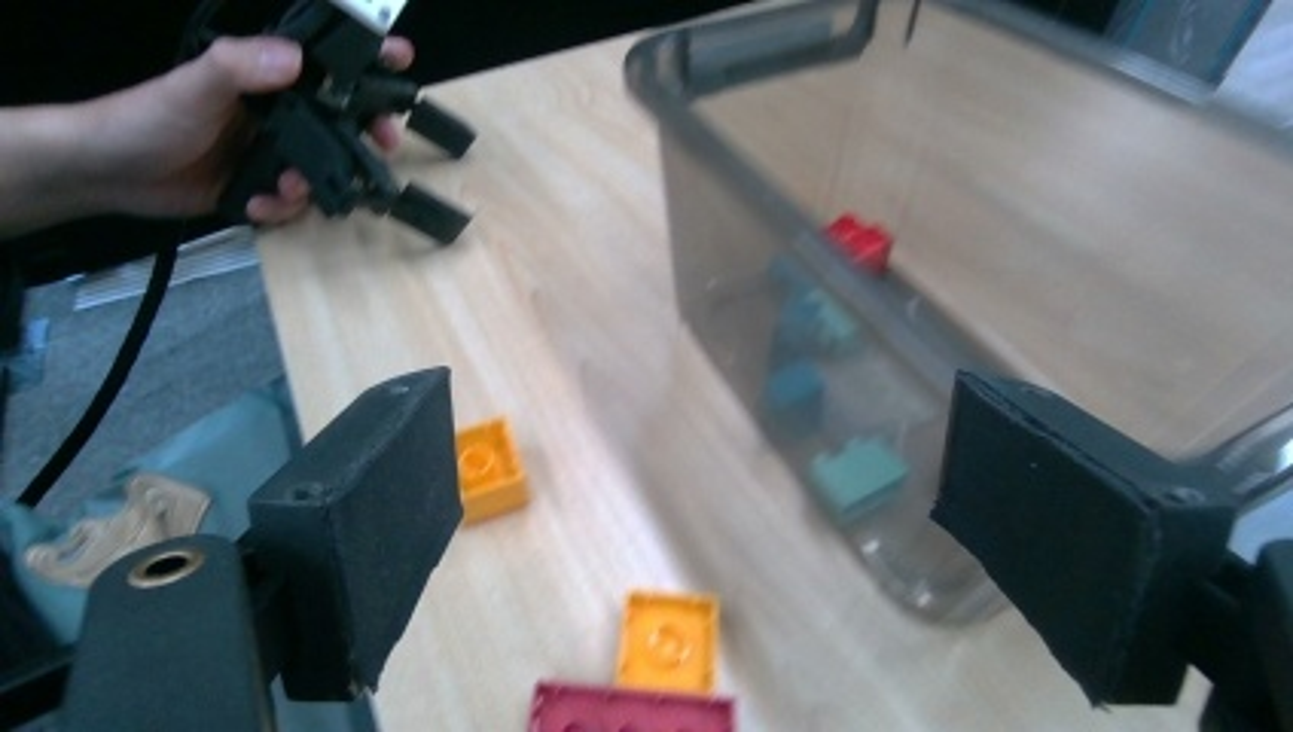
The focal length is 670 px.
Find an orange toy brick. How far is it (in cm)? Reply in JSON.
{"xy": [492, 471], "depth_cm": 25.7}
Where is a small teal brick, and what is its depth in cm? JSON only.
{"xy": [858, 474], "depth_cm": 21.7}
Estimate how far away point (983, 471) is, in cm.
8.7
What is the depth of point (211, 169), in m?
0.365
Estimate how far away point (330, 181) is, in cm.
32.7
